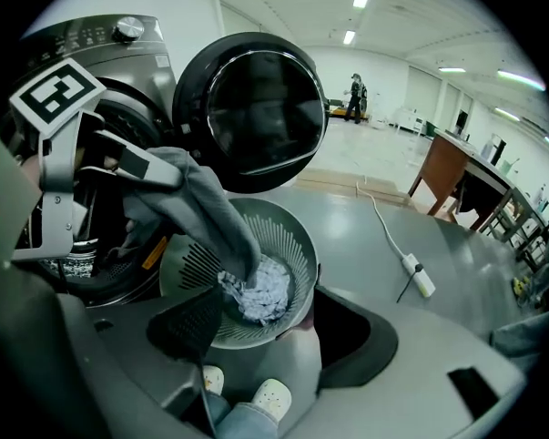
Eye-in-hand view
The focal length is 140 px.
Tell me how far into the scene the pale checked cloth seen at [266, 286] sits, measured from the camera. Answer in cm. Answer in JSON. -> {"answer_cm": 42.2}
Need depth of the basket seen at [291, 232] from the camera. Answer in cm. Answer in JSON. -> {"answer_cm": 34.6}
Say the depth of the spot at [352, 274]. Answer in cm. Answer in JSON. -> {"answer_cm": 46.3}
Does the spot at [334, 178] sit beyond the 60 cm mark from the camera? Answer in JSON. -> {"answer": true}
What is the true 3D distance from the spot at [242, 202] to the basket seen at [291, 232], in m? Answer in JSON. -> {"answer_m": 0.158}
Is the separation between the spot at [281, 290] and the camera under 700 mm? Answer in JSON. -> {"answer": true}
